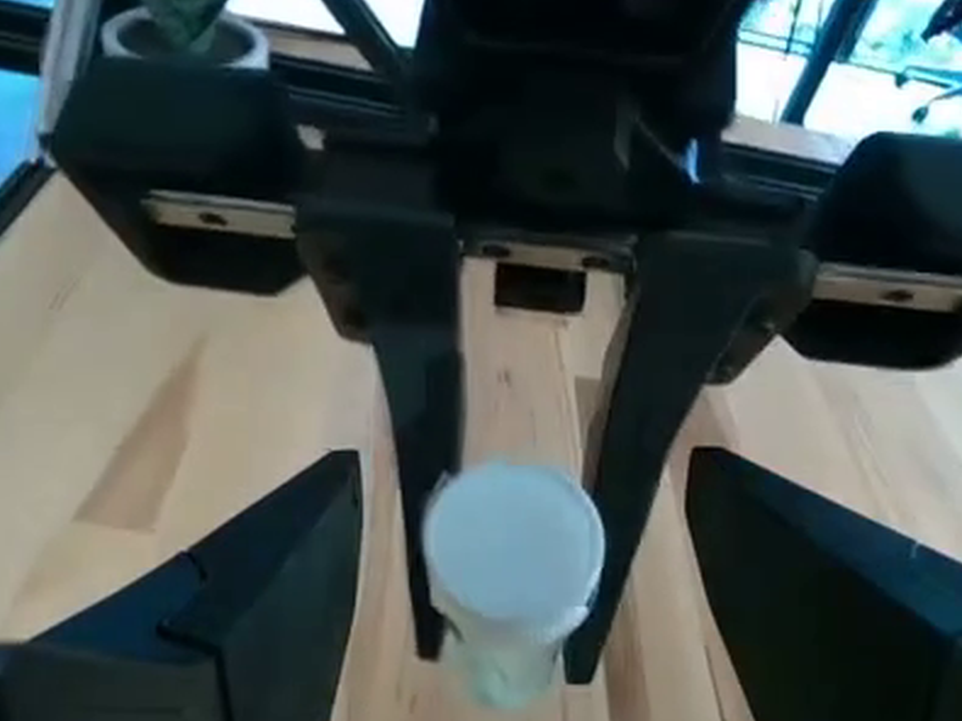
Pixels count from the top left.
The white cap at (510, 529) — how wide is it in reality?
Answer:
~2.5 centimetres
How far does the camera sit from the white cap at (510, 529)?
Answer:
~11.0 centimetres
